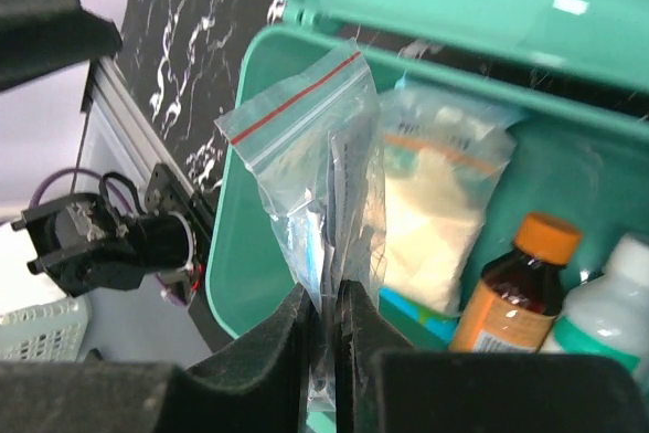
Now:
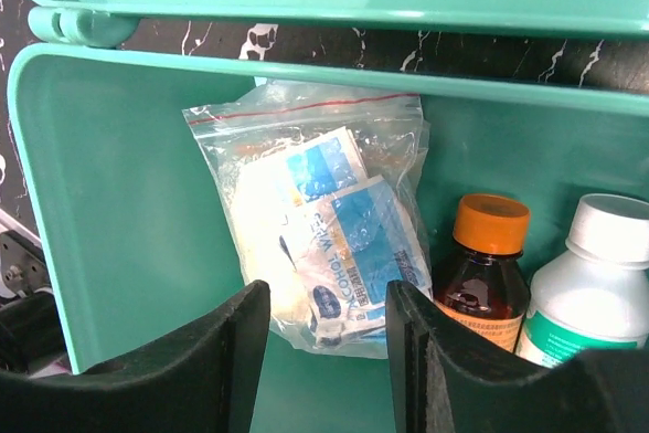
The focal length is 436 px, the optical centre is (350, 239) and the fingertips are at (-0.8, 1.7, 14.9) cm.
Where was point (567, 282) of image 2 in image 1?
[596, 296]
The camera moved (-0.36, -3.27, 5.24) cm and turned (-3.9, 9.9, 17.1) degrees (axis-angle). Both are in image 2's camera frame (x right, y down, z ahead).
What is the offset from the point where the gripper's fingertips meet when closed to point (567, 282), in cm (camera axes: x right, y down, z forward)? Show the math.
Same point in image 1: (596, 296)
Lens distortion: small
Corrected for the turn = (596, 296) rotated by (3.9, -9.9, -17.1) degrees = (506, 205)
Disparity in y = 205 − 282 = -77 px
Pixels from centre = 205 − 239 = -34 px
Depth = (focal length × move down − pixels from centre × move ahead) ÷ disparity = (436 × (-3.27) − (-34) × 5.24) ÷ (-77) = (-1425.72 − (-178.16)) ÷ (-77) = -1247.56 ÷ (-77) = 16.2 cm
Right of the camera = (x − centre x) × depth ÷ focal length = (567 − 350) × 16.2 ÷ 436 = 8.1 cm
Down from the camera = (y − centre y) × depth ÷ focal length = (282 − 239) × 16.2 ÷ 436 = 1.6 cm
From the fingertips = (right, down, depth) − fingertips = (8.1, 1.6, 16.2) − (-0.8, 1.7, 14.9) = (8.9, -0.1, 1.3) cm
Between the fingers? no
